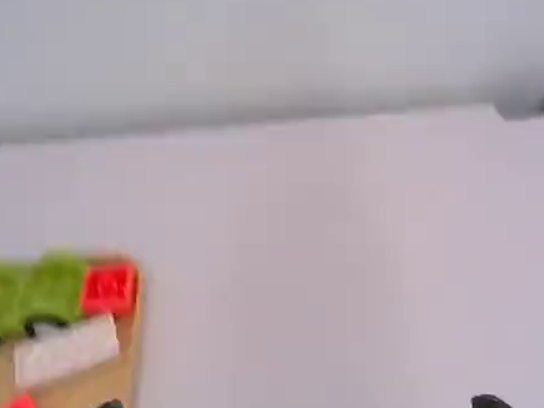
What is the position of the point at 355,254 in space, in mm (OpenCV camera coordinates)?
(64, 39, 370)

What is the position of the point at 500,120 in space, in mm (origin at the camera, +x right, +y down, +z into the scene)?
(227, -82, 479)

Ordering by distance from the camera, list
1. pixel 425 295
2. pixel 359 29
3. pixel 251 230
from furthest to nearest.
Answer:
pixel 359 29 > pixel 251 230 > pixel 425 295

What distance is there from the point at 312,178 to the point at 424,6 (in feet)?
0.641

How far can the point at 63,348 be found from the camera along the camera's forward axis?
0.317 meters

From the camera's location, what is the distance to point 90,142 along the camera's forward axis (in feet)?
1.686

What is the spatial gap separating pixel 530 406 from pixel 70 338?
29.2cm

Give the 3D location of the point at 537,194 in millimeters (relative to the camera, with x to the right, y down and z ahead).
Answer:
(221, -8, 397)

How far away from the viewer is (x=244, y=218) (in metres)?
0.410

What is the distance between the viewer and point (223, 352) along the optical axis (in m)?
0.319

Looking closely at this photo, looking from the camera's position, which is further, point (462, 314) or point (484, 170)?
point (484, 170)

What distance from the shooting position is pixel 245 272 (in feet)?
1.206

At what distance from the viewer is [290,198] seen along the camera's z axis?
0.423 m

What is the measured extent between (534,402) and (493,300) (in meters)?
0.074

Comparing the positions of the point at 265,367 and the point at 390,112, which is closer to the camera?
the point at 265,367

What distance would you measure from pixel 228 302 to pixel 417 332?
0.437 feet

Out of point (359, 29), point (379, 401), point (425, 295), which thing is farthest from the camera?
point (359, 29)

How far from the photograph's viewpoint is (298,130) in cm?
49.5

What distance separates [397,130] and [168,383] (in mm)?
317

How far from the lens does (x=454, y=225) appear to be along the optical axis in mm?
381

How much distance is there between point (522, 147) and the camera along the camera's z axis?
0.445 m

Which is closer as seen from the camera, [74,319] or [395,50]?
[74,319]

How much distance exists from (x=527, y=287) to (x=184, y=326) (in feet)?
0.797
